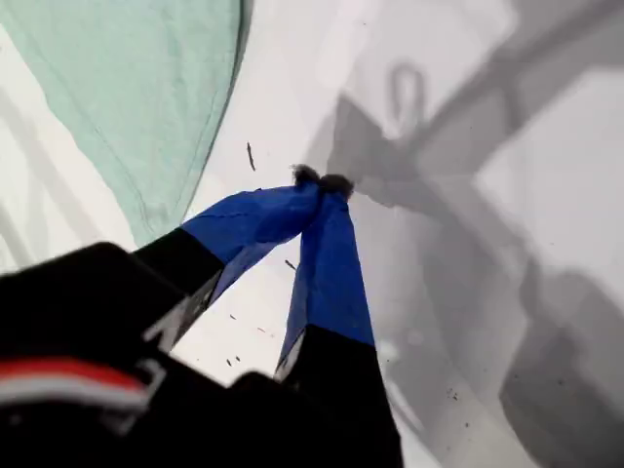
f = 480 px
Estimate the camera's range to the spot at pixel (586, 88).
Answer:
~4.9 in
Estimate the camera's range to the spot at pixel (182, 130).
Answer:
~10.3 in
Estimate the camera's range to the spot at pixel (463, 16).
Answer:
~5.5 in
